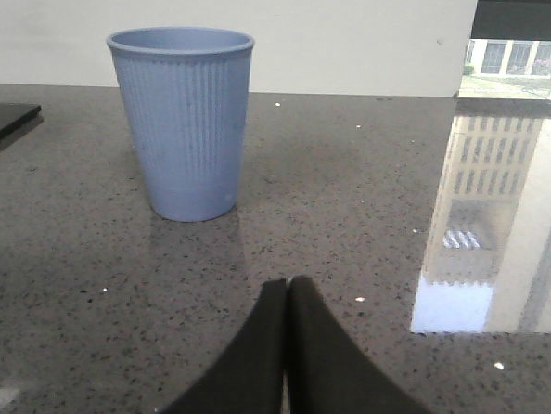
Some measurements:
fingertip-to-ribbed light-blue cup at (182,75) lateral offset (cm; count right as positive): -5.5
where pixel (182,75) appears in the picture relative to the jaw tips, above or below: above
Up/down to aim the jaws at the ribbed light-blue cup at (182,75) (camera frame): up
